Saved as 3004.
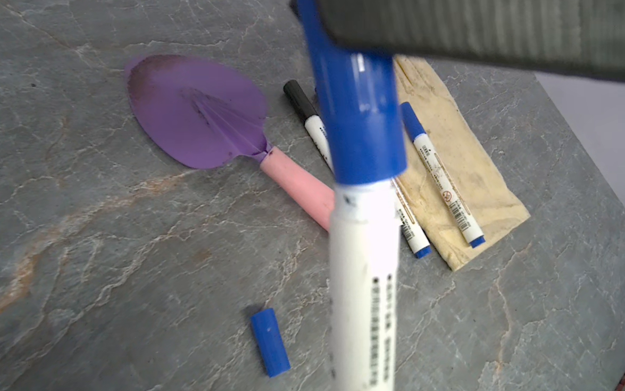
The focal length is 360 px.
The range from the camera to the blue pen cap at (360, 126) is 2 in.
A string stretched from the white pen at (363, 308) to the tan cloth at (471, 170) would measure 13 in.
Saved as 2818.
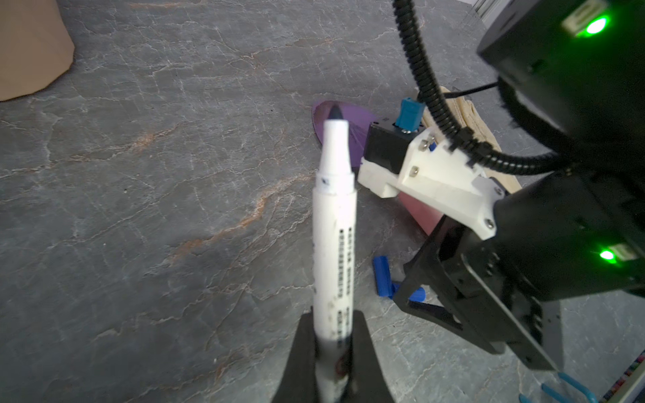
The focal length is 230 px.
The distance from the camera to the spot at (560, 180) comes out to 4 in.
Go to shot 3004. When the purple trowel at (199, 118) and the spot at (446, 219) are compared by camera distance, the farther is the spot at (446, 219).
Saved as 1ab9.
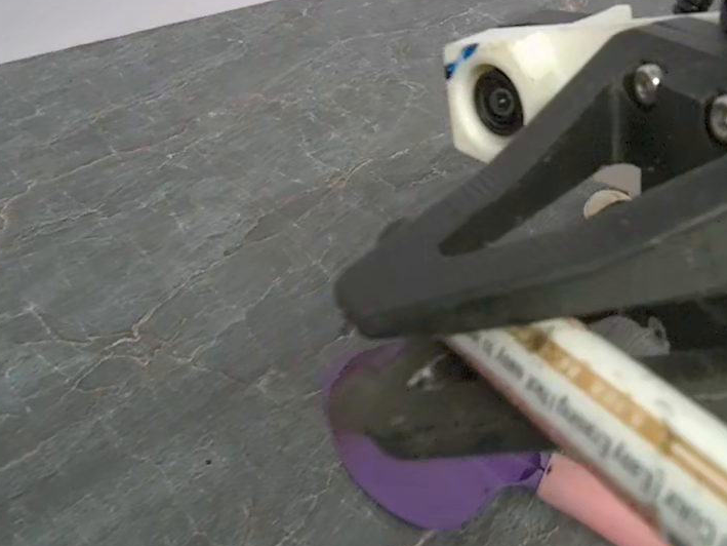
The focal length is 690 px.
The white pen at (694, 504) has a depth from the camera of 3 in.
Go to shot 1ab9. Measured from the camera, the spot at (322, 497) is 12 in away.
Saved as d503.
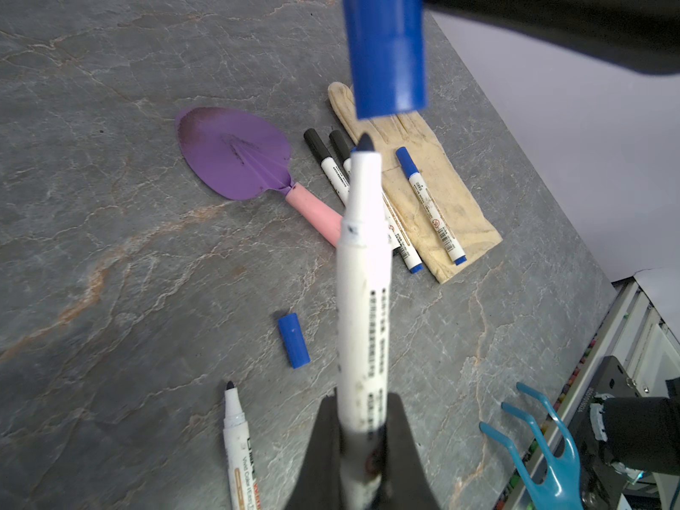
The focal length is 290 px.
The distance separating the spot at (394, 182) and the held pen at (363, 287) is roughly 10 in.
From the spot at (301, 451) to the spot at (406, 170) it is 10 in.
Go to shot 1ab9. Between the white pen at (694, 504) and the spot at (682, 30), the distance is 4 in.
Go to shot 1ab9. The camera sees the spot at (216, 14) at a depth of 22 in.
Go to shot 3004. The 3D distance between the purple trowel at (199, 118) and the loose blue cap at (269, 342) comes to 5 in.
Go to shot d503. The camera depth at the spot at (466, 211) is 14 in.
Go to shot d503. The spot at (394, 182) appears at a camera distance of 12 in.
